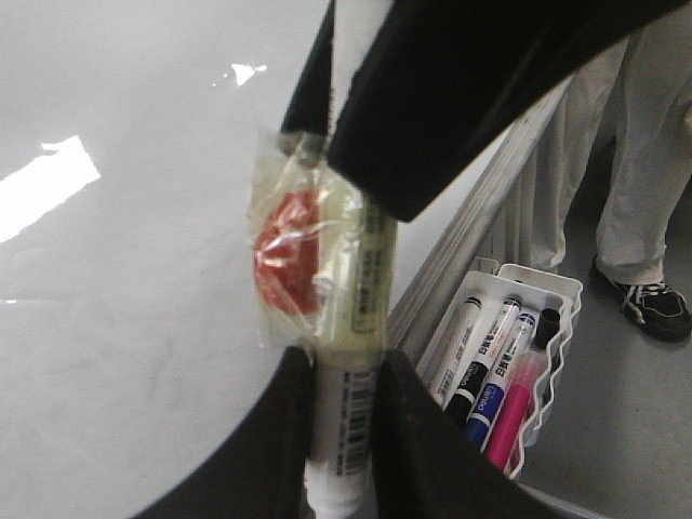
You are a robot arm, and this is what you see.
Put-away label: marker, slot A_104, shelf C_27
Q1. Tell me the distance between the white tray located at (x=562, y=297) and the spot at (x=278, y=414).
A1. 0.404 meters

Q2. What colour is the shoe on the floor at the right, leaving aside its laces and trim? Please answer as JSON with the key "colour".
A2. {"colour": "black"}

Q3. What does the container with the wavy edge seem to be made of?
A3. It seems to be made of plastic.

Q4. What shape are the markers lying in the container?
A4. They are long, thin cylinders.

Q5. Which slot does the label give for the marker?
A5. Slot A_104

